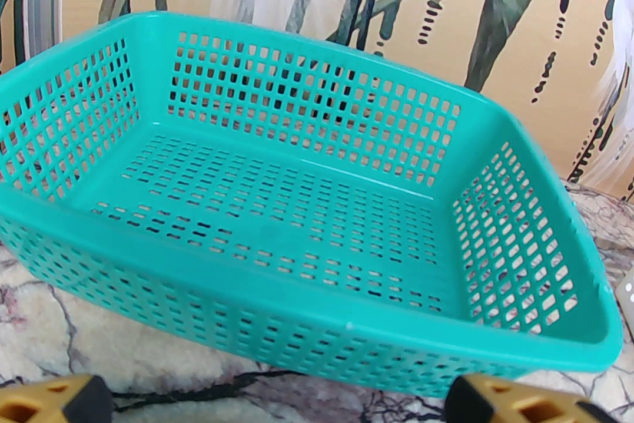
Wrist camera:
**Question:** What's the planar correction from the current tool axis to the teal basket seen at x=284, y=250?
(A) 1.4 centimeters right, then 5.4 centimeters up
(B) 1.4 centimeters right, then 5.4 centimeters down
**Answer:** (B)

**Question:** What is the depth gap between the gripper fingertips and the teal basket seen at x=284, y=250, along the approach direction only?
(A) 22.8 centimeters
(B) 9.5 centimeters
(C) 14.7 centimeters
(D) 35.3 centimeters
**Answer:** (C)

